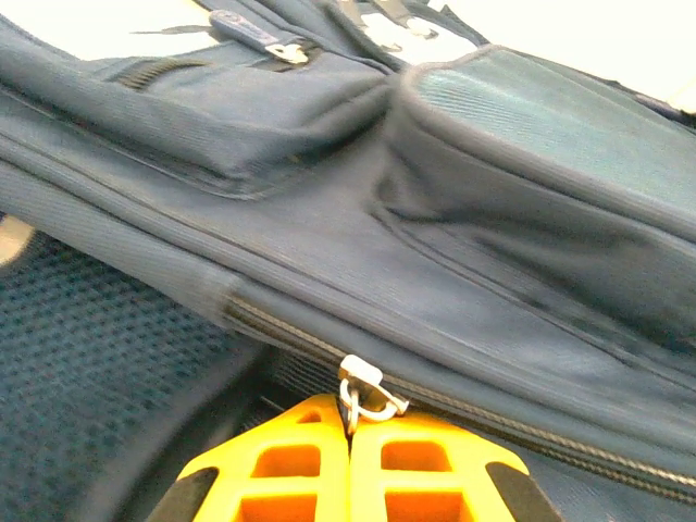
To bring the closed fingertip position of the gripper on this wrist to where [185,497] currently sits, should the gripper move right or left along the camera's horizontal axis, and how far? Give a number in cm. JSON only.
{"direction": "left", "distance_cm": 2.3}

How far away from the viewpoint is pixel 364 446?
0.068 meters

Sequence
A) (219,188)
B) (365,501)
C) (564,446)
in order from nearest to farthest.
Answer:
(365,501) < (564,446) < (219,188)

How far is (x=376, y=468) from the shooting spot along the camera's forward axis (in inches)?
2.45

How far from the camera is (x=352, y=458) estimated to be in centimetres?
6.5

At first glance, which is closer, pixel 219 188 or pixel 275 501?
pixel 275 501

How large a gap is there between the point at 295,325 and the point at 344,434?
0.077 feet

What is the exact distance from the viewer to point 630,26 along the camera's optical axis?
555 millimetres

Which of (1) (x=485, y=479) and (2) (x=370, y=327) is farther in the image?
(2) (x=370, y=327)

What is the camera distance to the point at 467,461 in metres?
0.063

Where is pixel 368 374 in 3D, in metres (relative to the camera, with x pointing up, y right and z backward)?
(-0.021, 0.004, -0.079)

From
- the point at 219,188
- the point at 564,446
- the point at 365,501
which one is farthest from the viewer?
the point at 219,188

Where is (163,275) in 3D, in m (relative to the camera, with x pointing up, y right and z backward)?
(-0.003, -0.039, -0.092)

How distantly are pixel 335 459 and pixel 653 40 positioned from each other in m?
0.699

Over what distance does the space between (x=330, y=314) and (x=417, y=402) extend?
0.079ft

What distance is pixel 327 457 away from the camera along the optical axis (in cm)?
6.6

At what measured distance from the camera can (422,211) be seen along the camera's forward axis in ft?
0.372

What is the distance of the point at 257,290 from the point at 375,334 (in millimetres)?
26

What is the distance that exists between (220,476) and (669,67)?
70.4 centimetres

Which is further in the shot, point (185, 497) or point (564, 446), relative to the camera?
point (564, 446)

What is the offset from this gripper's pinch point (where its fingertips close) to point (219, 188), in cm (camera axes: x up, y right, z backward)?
(5.4, -3.6, -2.2)

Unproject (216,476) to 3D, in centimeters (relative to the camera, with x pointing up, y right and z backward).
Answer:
(-3.1, -1.8, -6.1)

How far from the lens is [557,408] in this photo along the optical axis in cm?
8.3

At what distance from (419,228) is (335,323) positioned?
4.1 centimetres

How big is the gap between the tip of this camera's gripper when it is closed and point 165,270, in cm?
5.2

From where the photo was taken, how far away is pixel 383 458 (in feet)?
0.230
